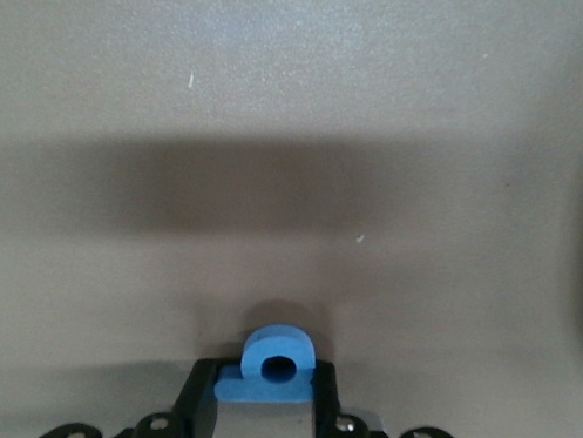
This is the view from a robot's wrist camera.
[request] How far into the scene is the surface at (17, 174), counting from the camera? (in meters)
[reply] 0.136 m
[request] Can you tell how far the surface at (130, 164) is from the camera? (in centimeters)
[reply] 13.6 cm
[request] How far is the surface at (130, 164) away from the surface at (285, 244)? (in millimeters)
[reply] 52 mm
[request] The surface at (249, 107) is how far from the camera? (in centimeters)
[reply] 13.2 cm
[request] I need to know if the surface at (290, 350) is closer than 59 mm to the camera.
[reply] no
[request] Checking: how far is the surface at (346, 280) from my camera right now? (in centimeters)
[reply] 14.6 cm
